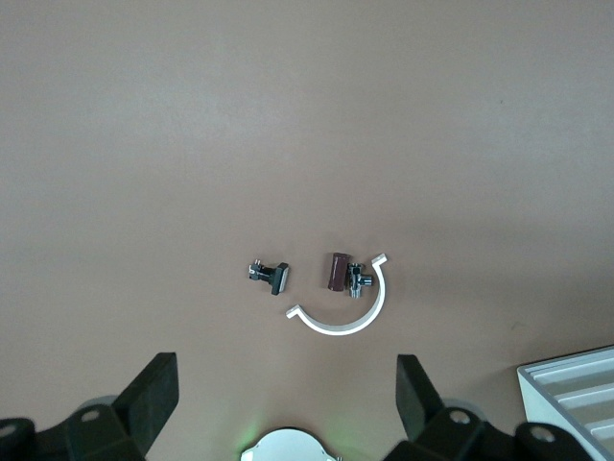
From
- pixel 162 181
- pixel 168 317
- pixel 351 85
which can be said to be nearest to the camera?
pixel 351 85

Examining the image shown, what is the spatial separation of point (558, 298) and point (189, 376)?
68.8 cm

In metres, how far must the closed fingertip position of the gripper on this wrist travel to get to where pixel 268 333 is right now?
0.534

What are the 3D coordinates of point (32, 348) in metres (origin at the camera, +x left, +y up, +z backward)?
(0.531, -0.217, -0.705)

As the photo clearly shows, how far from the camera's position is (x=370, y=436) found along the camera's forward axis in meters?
0.717

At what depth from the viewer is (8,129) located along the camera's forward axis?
0.623 metres

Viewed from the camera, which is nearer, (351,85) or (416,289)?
(351,85)

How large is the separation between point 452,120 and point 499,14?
166mm

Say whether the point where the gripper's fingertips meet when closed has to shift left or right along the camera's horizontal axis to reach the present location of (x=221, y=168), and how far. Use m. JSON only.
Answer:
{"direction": "left", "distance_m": 0.139}

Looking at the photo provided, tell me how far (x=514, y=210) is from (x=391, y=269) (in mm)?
226

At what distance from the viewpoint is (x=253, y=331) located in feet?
2.236

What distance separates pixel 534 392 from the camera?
1.995ft

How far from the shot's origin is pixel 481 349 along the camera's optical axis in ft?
2.207

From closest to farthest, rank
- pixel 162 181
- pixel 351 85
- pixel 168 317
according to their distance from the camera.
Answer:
1. pixel 351 85
2. pixel 162 181
3. pixel 168 317

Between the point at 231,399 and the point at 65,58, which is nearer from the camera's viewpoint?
the point at 65,58

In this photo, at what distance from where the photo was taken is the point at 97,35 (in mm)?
589

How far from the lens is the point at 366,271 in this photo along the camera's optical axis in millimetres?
650

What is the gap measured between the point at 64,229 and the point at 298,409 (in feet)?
1.779

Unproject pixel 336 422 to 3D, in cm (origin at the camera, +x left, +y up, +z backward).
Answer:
(-5.1, -36.1, -71.3)

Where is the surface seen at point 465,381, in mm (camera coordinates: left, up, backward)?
(-289, -273, -686)

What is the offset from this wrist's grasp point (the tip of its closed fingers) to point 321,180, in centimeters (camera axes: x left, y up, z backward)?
(-3.0, 15.3, -45.8)

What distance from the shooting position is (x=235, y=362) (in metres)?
0.695

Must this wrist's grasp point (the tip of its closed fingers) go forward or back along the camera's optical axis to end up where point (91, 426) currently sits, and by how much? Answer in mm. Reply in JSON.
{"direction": "back", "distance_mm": 65}

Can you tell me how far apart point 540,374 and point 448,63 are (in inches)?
21.68

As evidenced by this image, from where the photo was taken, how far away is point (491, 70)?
578mm

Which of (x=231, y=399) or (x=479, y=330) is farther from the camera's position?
(x=231, y=399)

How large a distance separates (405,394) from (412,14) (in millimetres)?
596
